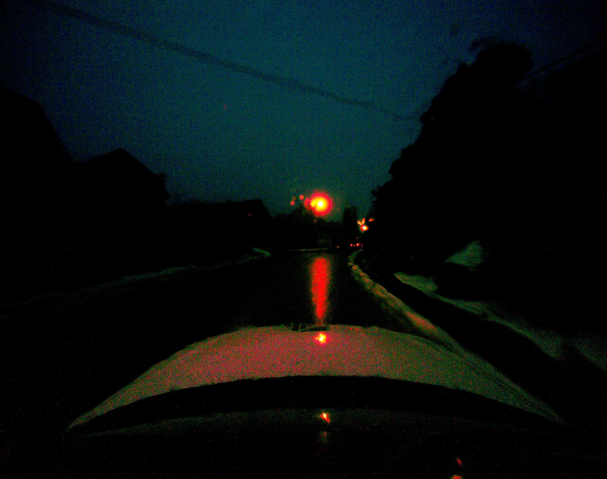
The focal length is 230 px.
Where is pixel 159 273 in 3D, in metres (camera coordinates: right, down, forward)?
(-6.29, 1.50, 9.63)

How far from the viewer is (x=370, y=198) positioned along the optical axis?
36.2ft

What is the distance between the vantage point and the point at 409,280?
27.1 ft

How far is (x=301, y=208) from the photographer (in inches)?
2080

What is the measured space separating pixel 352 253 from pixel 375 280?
18772 millimetres

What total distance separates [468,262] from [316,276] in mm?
5563

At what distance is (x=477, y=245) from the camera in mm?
4661

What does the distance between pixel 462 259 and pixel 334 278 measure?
474 cm

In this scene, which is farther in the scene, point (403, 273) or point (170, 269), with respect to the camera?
point (170, 269)

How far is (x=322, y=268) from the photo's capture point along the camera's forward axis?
41.5 feet

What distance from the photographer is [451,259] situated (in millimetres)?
6285

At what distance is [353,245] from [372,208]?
3545 centimetres

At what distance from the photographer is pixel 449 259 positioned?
6.38 metres

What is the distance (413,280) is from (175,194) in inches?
500

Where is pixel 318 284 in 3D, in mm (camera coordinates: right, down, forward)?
(381, 1589, 7828)

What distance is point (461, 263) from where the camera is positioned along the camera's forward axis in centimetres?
575

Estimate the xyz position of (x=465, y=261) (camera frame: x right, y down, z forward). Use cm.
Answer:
(400, 57, 575)

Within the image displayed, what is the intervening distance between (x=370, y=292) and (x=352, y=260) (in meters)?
10.4

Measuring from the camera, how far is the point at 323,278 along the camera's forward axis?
9.39 m
